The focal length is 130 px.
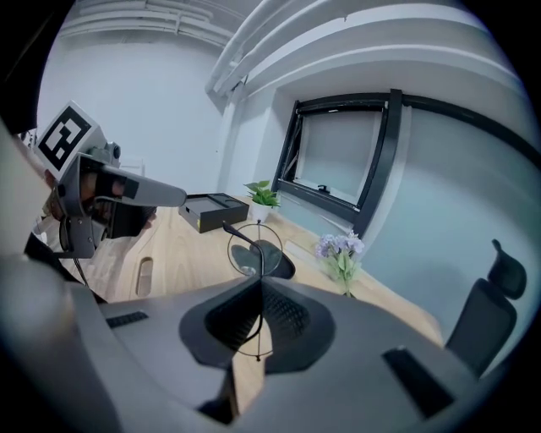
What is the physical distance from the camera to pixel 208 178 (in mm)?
1817

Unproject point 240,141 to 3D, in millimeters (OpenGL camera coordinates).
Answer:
(-323, 913, -1447)

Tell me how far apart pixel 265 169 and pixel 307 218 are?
0.624m

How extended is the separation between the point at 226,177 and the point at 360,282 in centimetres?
178.7

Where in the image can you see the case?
(277, 258)

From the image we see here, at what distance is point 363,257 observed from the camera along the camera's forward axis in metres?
0.755

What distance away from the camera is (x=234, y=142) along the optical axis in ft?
5.100

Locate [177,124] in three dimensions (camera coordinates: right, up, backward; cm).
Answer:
(-121.3, 123.7, -132.2)

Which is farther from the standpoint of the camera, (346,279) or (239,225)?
(239,225)

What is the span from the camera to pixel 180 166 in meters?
1.556

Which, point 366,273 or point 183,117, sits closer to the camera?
point 366,273

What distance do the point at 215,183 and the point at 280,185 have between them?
0.929 meters

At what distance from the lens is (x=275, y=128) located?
107.8cm

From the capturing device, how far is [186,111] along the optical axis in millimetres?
1296

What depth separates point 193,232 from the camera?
41.0cm

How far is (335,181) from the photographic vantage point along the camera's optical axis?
3.340 feet

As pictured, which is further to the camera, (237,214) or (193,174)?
(193,174)

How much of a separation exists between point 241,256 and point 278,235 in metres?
0.238
